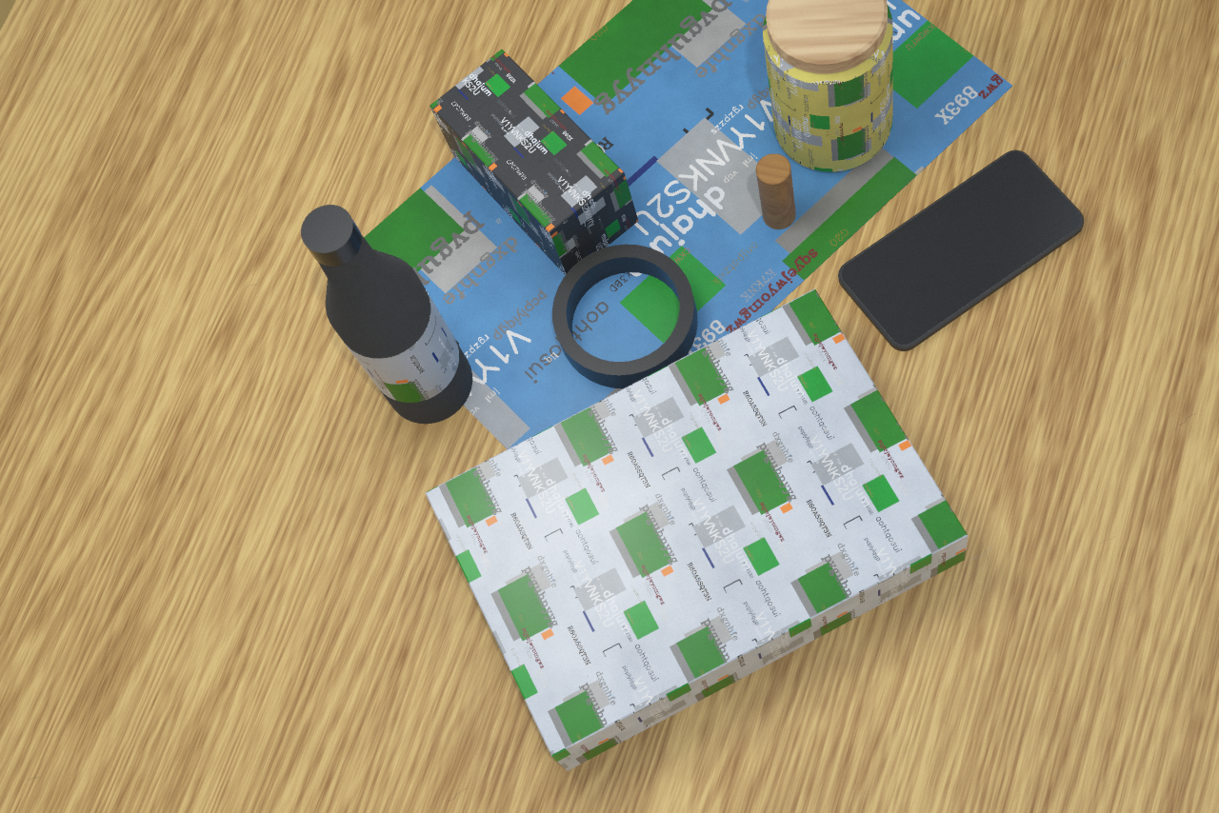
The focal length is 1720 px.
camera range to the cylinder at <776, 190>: 1.116 meters.
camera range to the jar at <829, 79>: 1.066 meters.
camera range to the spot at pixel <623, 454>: 1.069 meters.
